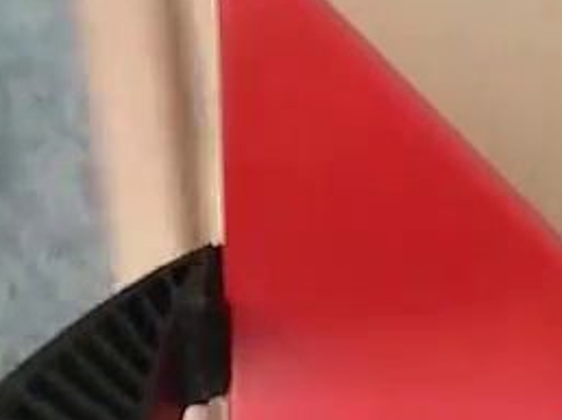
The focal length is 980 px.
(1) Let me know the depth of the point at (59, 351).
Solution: ~10.3 cm
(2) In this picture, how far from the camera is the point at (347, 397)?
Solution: ~11.7 cm
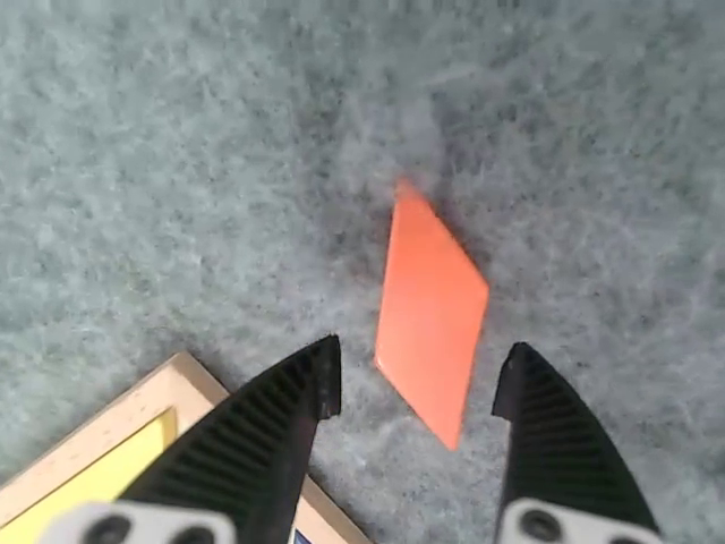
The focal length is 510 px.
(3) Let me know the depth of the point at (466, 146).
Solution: ~11.9 cm
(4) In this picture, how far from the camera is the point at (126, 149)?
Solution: ~12.7 cm
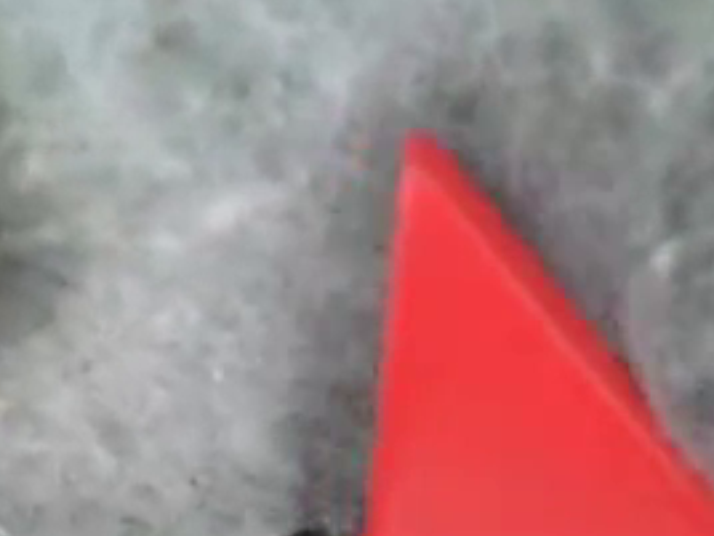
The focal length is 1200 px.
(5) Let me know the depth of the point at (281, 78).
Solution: ~9.6 cm
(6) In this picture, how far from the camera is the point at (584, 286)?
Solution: ~10.0 cm
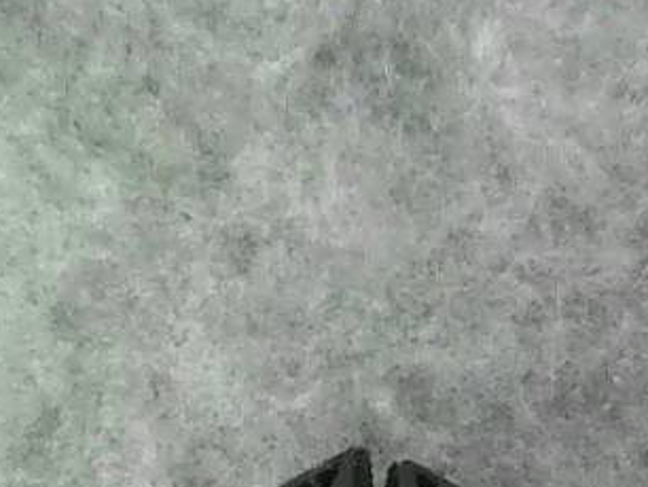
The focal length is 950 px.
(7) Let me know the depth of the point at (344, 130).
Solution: ~14.2 cm
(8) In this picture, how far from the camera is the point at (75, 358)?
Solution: ~13.6 cm
